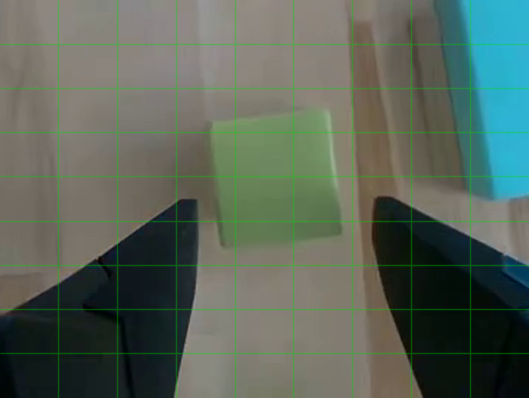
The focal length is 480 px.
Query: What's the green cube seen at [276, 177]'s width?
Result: Around 1.2 inches
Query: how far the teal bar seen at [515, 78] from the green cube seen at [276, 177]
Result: Around 2.8 inches
